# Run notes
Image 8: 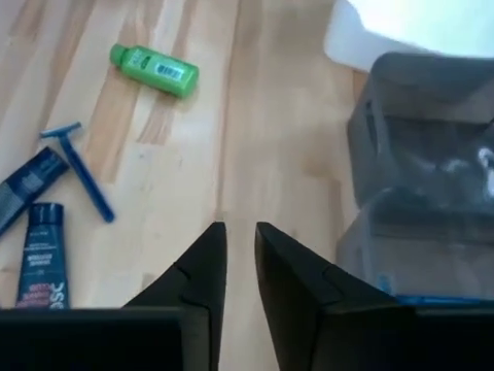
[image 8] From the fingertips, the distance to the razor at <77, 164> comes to 10.1 in.
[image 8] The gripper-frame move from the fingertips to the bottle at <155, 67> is 2.9 in to the left, 1.8 in up and 11.0 in forward.
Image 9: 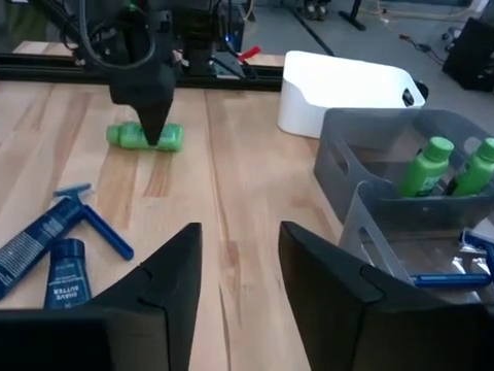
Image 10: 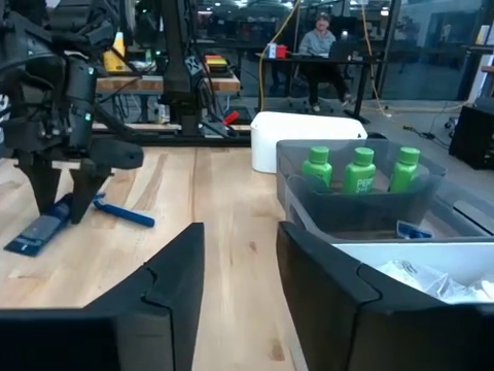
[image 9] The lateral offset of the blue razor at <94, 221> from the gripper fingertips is 5.2 in to the left.
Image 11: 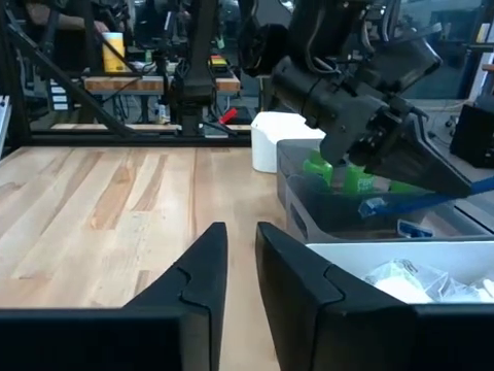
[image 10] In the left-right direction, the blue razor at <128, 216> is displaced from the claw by 5.0 in to the left.
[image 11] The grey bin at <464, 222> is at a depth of 14.3 in.
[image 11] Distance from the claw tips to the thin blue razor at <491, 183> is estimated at 9.9 in.
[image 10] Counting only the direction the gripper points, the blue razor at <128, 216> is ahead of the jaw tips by 12.0 in.
